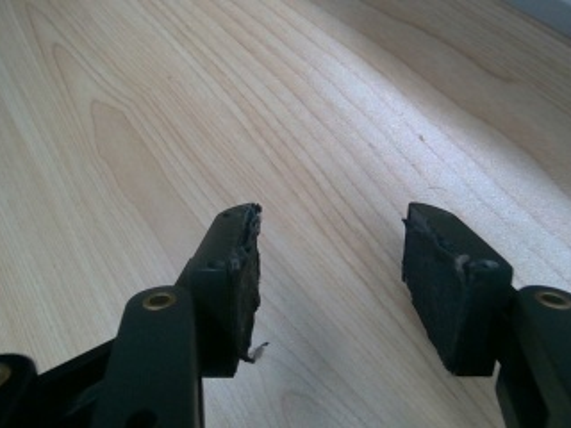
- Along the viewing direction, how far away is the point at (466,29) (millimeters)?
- 136 mm.
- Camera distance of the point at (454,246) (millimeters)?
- 76 mm.
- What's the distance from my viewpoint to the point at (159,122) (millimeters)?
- 184 mm.
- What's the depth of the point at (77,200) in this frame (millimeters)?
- 194 mm.
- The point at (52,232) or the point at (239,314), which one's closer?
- The point at (239,314).
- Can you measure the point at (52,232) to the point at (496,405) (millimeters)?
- 202 mm.
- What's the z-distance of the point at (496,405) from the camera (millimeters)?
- 107 mm.
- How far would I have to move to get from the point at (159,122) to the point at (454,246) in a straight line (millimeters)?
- 151 mm.
